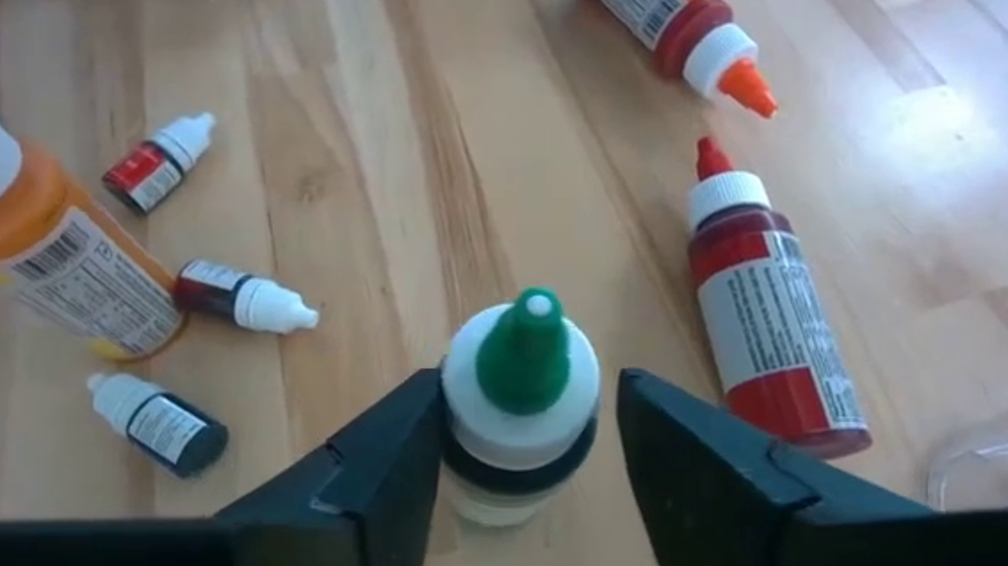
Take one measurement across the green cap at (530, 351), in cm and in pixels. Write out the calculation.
Actual size: about 1.5 cm
Endpoints: (479, 351), (567, 351)
Size in pixels = 567 - 479 = 88 px
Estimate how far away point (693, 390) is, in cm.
19.5
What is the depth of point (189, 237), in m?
0.222
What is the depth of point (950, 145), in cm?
24.4
